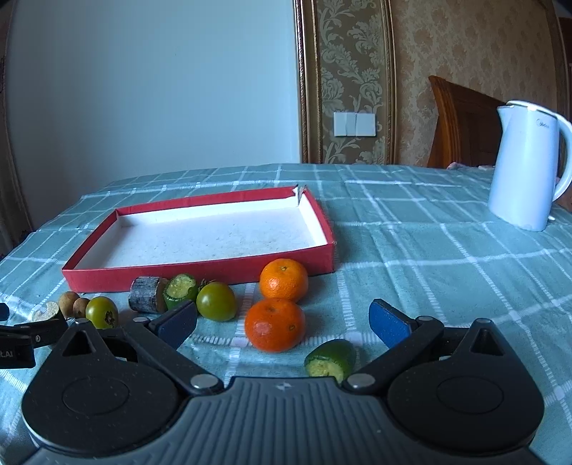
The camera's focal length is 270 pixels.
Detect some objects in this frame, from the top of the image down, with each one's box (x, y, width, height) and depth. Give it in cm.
1. brown wooden chair: [427, 75, 78, 93]; 94.6 cm
2. white light switch: [334, 112, 13, 25]; 88.1 cm
3. white light switch: [355, 113, 21, 23]; 90.4 cm
4. red and white box: [62, 186, 272, 106]; 35.2 cm
5. green cucumber piece: [163, 274, 35, 36]; 22.0 cm
6. dark cylindrical vegetable piece: [129, 276, 39, 37]; 21.3 cm
7. green tomato: [196, 282, 41, 40]; 21.0 cm
8. green tomato: [85, 296, 34, 33]; 18.9 cm
9. green cucumber piece: [304, 339, 52, 44]; 15.1 cm

